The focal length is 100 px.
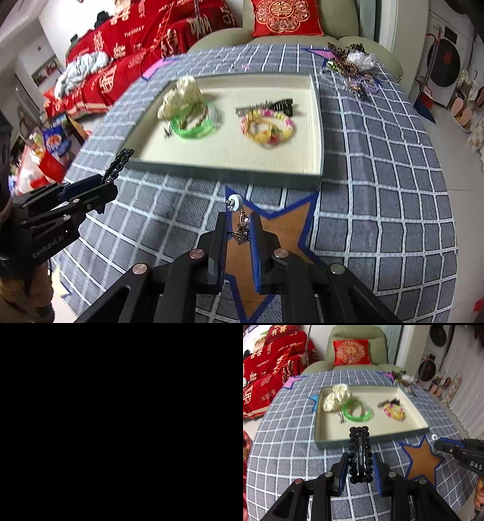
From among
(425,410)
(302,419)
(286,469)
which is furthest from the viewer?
(425,410)

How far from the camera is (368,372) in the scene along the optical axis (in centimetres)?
53.4

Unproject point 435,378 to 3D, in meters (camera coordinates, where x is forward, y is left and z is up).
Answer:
(1.648, -1.582, 1.004)

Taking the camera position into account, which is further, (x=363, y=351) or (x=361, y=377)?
(x=363, y=351)

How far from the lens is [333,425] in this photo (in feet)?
0.794

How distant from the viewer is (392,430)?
25.5cm

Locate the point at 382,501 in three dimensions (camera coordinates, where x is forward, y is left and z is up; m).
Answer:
(0.141, -0.036, -0.140)

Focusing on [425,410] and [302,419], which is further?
[425,410]

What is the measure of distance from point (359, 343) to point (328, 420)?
3.685 feet

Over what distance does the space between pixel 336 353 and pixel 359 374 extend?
27.63 inches

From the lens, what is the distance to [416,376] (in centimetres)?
143.6

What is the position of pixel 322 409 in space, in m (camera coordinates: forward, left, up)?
(0.264, 0.115, 0.038)

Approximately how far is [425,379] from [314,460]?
2177 mm

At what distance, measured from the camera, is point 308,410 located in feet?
0.887

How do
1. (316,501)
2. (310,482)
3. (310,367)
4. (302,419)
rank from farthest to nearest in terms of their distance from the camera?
1. (310,367)
2. (302,419)
3. (310,482)
4. (316,501)

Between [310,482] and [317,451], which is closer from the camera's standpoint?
[310,482]

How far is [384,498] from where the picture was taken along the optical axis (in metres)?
0.144

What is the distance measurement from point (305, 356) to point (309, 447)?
105.8cm

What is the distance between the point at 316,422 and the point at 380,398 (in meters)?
0.232

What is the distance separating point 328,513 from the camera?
1.49 inches

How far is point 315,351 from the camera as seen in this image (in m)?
1.125

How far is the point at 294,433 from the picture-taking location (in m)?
0.213

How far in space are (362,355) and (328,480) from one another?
1170mm
